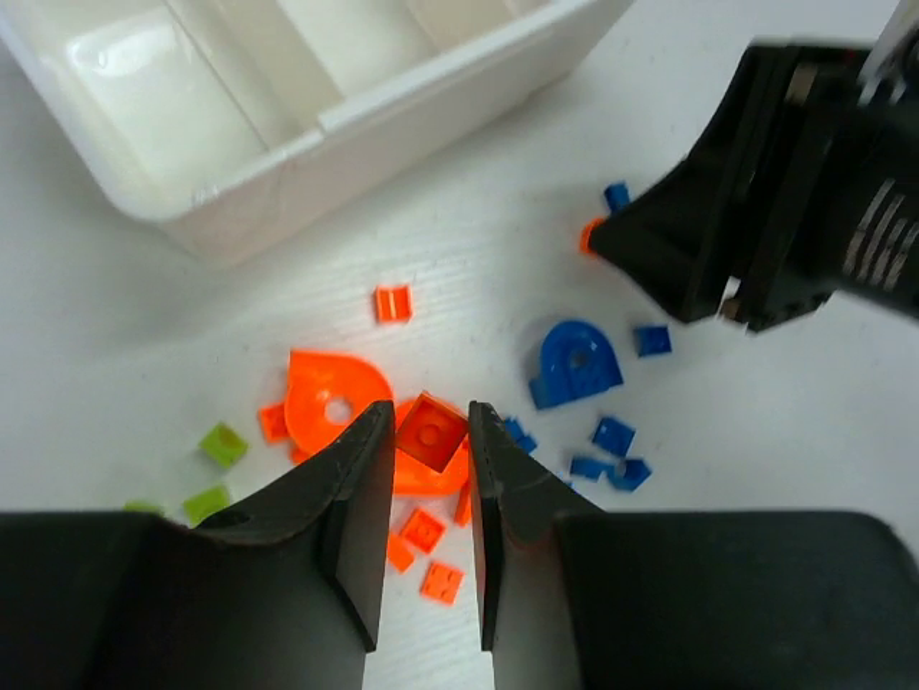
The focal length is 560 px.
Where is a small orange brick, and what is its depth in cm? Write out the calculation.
Pixel: (422, 531)
Edge pixels: (407, 520), (438, 541)
Apparent size = sqrt((438 - 407)^2 + (541 - 520)^2) = 37 px
Physical size ≈ 1.8 cm
Distance from the camera = focal length * physical size / apparent size = 560 * 1.8 / 37 = 27.2 cm
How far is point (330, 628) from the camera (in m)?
0.074
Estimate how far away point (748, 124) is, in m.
0.184
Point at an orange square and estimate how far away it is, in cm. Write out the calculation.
Pixel: (432, 431)
Edge pixels: (406, 417), (457, 448)
Apparent size = sqrt((457 - 406)^2 + (448 - 417)^2) = 60 px
Physical size ≈ 1.6 cm
Distance from the camera = focal length * physical size / apparent size = 560 * 1.6 / 60 = 14.9 cm
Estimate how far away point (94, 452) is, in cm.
23.4
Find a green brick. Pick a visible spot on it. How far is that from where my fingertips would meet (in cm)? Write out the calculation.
Where the fingertips would meet: at (440, 414), depth ≈ 14.9 cm
Green brick: at (224, 446), depth ≈ 23.3 cm
Ahead = object depth - fingertip depth = 23.3 - 14.9 = 8.4 cm
Right of the fingertips ≈ -9.3 cm
Down from the fingertips ≈ 2.3 cm
Total distance = sqrt(ahead^2 + right^2 + down^2) = sqrt(8.4^2 + (-9.3)^2 + 2.3^2) = 12.7 cm
